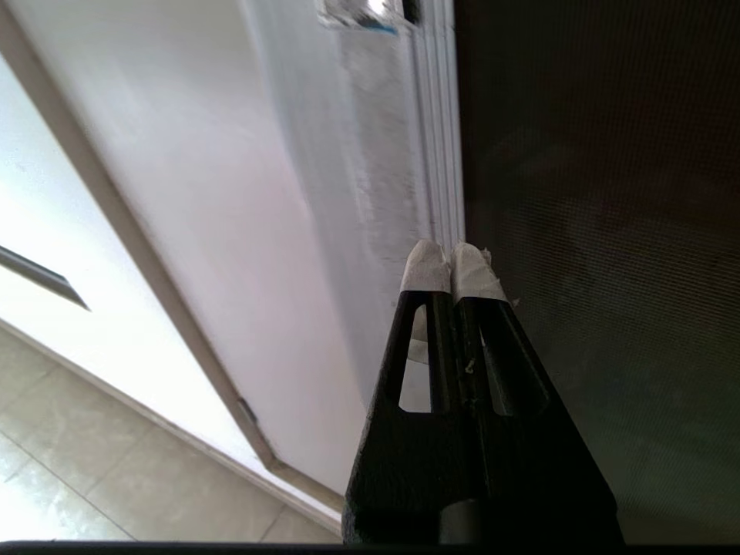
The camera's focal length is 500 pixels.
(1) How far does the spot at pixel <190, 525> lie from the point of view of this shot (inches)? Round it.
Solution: 59 in
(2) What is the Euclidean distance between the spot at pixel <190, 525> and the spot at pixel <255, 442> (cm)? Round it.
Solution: 43 cm
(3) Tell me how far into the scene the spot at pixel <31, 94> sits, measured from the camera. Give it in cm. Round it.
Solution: 71 cm
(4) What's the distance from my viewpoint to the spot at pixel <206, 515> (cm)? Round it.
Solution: 150 cm
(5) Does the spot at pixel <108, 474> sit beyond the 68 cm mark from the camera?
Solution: yes
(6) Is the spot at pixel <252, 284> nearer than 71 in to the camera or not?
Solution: yes
